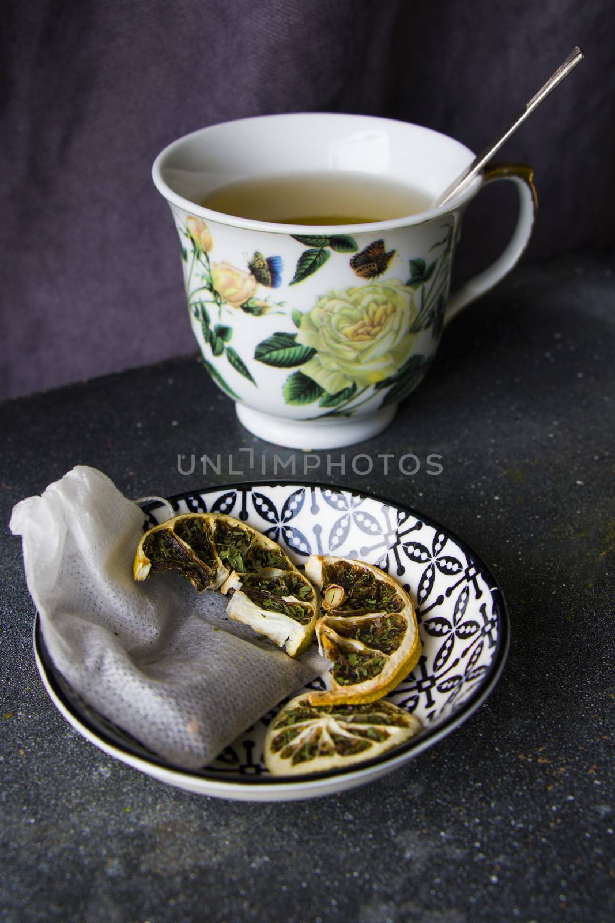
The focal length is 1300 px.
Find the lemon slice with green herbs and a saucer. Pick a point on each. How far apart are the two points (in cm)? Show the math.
Lemon slice with green herbs: pixel (236, 574), depth ≈ 33.0 cm
Saucer: pixel (381, 544), depth ≈ 34.2 cm
Offset across the image ≈ 3.8 cm
Depth offset = 34.2 − 33.0 = 1.2 cm
Straight-line distance = √(offset across the image² + depth offset²) = √(3.8² + 1.2²) = 4.0 cm
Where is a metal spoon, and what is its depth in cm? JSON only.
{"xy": [509, 130], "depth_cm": 37.4}
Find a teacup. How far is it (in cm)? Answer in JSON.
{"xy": [324, 273], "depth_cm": 36.2}
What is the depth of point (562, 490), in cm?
39.7
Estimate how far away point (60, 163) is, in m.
0.431
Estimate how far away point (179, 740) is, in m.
0.286
